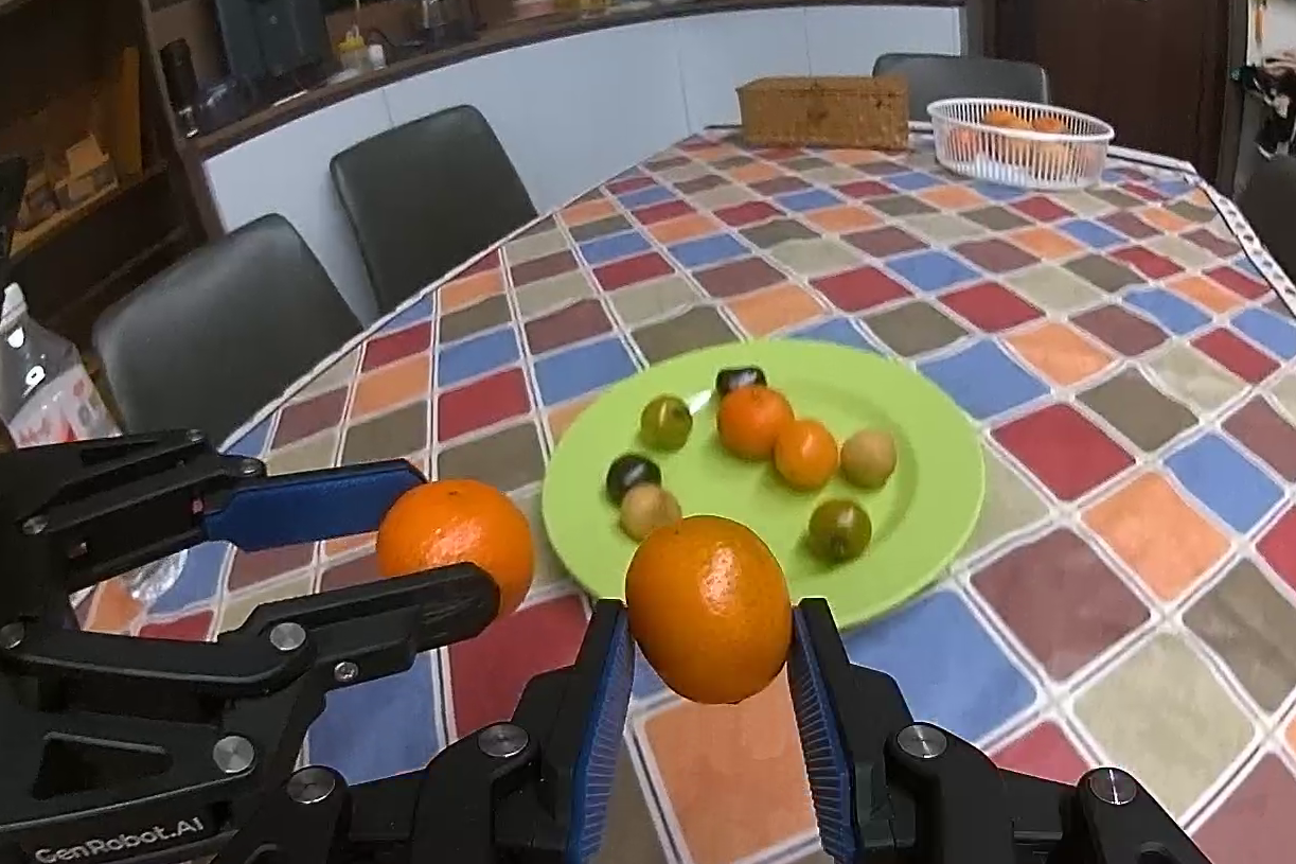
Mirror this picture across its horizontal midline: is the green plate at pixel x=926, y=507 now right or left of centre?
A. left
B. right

B. right

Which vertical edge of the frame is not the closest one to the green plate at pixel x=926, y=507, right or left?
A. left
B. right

A. left

